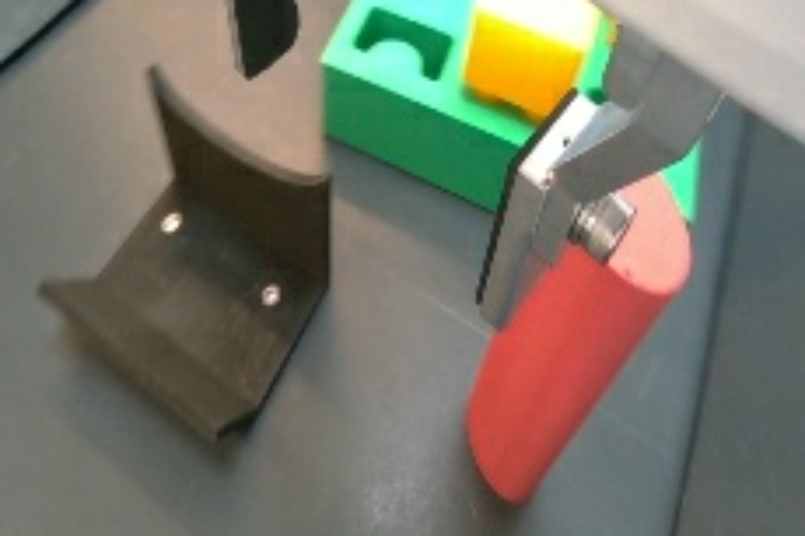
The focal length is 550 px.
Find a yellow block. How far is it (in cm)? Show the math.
Position in the image: (530, 43)
Opposite edges: (475, 15), (578, 67)
Span in pixels = √((578 - 475)² + (67 - 15)²) = 115 px
True span ≈ 5.9 cm
Depth = focal length · true span / span in pixels = 550 · 5.9 / 115 = 28.2 cm
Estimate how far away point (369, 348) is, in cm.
31.8
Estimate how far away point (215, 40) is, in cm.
43.4
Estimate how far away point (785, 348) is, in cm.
28.4
